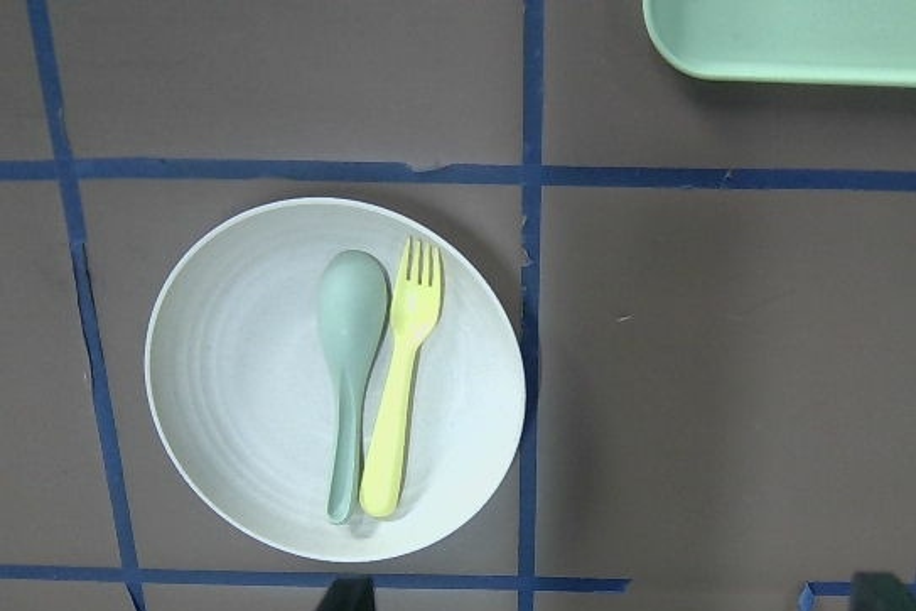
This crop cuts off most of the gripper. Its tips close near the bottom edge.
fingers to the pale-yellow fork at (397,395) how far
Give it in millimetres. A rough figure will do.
285 millimeters
